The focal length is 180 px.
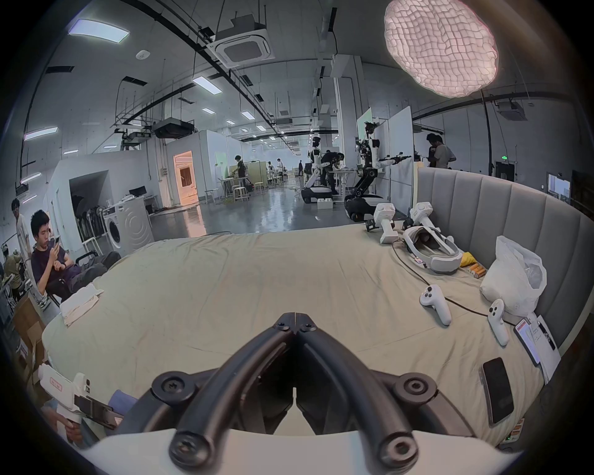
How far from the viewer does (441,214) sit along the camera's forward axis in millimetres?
705

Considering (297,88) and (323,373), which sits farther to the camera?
(297,88)

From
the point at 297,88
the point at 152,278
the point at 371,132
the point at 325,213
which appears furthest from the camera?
the point at 297,88

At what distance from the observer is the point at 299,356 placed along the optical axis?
0.264 feet

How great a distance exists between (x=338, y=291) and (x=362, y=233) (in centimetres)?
48.9

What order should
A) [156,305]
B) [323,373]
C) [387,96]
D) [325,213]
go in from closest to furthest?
[323,373] → [156,305] → [325,213] → [387,96]

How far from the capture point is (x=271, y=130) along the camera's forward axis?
6542mm

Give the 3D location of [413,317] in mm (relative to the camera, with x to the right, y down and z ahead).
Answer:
(295, 203, 354)

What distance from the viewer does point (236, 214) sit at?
3878 millimetres

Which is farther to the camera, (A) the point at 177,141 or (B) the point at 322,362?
(A) the point at 177,141

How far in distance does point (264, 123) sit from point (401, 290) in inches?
311.91

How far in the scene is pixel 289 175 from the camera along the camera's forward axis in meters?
6.58

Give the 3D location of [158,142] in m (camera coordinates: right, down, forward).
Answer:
(-5.673, -3.915, 5.017)

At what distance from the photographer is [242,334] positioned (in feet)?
1.20

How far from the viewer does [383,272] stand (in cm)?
55.3

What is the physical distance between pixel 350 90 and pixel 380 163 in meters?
4.40

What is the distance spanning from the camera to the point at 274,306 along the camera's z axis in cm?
45.7

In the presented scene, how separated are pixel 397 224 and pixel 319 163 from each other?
3.16m

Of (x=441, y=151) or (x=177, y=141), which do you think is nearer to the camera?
(x=441, y=151)

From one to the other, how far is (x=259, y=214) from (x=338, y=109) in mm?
4513

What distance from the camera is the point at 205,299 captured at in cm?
48.3

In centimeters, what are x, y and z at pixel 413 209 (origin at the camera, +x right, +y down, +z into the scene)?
(63.7, -15.4, 82.5)

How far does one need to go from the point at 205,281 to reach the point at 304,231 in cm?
60.2
